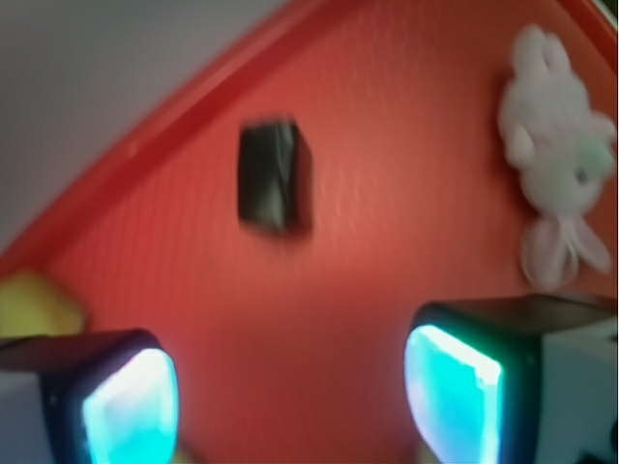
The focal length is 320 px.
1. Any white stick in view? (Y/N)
N.
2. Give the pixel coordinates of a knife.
I don't see a knife.
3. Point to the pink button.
I can't see the pink button here.
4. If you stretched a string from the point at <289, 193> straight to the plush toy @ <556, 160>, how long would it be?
~10.9 centimeters.
